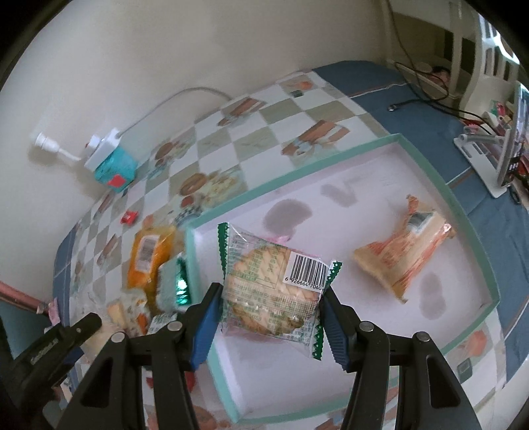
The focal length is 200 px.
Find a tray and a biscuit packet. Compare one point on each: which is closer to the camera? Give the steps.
Tray: pixel (339, 203), depth ≈ 21.4 cm
Biscuit packet: pixel (274, 285), depth ≈ 10.4 cm
Compare the depths: 10.4 < 21.4
Closer: biscuit packet
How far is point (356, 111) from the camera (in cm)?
26.2
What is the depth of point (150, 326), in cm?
19.4
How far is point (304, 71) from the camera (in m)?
0.340
